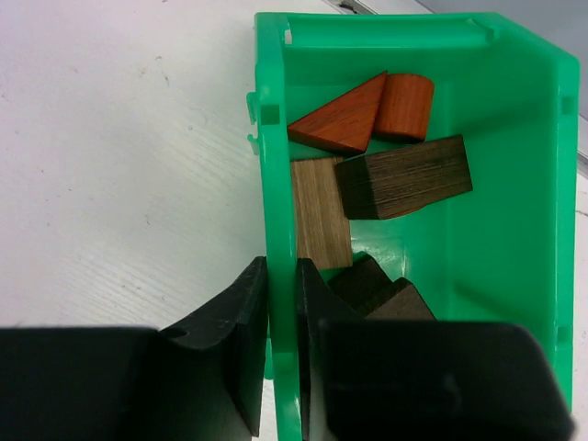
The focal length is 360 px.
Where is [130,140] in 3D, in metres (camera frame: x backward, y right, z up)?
(-0.196, -0.093, 0.046)

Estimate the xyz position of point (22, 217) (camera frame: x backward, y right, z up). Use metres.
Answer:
(-0.194, -0.152, 0.003)

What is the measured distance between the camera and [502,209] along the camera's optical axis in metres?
0.17

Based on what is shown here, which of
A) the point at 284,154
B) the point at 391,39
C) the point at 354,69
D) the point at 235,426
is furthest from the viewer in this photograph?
the point at 354,69

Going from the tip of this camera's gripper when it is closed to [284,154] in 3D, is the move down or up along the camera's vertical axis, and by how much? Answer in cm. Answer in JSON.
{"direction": "up", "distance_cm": 4.9}

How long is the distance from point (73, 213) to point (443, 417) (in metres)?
0.22

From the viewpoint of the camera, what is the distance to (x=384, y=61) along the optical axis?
0.570 ft

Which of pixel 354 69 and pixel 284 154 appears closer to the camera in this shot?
pixel 284 154

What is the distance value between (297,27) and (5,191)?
0.18m

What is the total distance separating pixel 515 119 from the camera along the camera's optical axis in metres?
0.16

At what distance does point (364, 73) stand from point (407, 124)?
35mm

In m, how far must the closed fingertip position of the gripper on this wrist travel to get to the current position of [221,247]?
0.07

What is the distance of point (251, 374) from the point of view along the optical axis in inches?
3.65

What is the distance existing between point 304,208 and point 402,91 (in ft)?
0.26

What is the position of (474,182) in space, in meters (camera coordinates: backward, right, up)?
(-0.191, 0.094, 0.022)

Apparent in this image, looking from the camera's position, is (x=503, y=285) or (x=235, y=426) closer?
(x=235, y=426)

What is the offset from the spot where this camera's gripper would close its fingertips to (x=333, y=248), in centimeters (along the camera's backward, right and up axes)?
(-4.6, 2.6, 1.1)

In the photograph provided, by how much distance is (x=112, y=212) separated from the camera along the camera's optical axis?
0.649ft

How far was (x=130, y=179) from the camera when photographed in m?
0.20

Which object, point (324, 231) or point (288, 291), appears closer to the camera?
point (288, 291)

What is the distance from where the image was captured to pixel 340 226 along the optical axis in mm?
195

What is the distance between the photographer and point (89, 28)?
0.19 metres

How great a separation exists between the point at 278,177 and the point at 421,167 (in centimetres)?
8.3

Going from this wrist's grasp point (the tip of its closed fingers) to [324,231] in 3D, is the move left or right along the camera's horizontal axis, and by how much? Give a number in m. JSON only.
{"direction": "right", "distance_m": 0.022}

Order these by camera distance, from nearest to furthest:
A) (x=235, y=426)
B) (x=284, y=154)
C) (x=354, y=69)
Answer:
1. (x=235, y=426)
2. (x=284, y=154)
3. (x=354, y=69)

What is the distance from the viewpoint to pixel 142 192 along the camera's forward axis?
19.9cm

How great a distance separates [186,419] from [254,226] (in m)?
0.16
